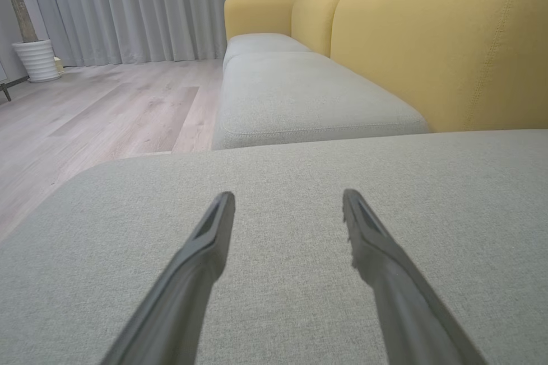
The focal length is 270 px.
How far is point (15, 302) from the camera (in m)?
0.23
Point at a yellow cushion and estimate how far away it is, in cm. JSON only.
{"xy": [469, 39], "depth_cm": 61.7}
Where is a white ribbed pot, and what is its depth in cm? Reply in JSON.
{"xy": [33, 52], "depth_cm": 248.5}
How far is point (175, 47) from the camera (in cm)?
336.0
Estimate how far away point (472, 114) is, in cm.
65.8
